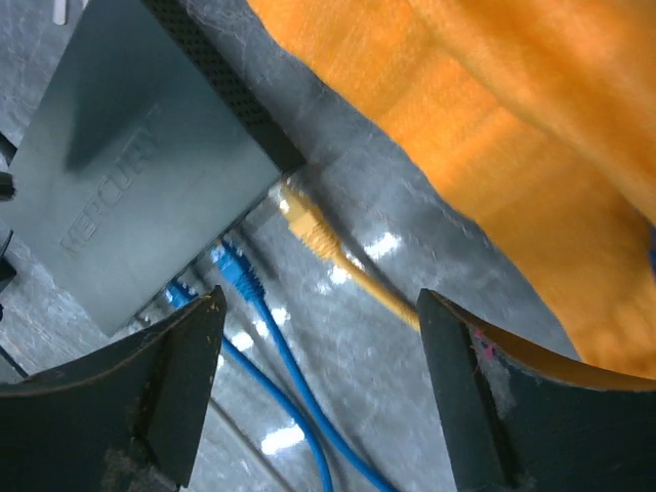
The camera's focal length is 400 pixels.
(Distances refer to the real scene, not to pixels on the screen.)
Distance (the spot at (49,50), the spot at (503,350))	9.6 in
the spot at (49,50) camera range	7.9 in
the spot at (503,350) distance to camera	3.5 in
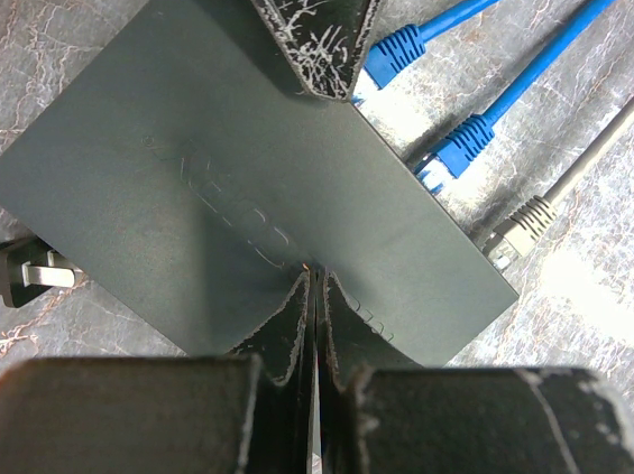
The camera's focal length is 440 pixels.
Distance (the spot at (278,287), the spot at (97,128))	3.0 in
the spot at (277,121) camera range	5.4 in
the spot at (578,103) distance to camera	6.9 in
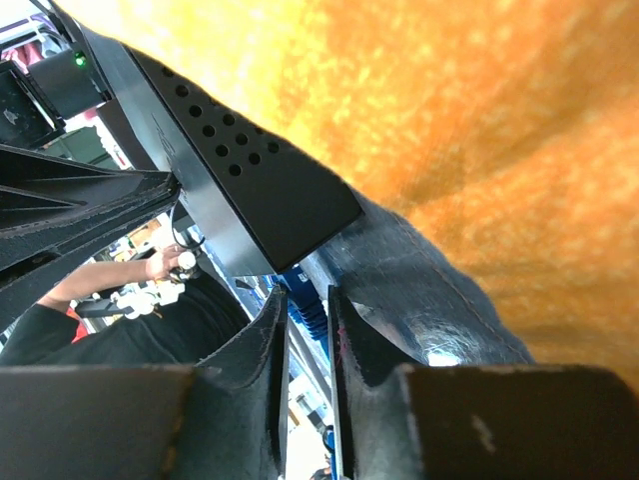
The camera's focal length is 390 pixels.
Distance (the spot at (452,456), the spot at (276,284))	4.6 in
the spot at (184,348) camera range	39.8 in
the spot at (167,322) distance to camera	40.8 in
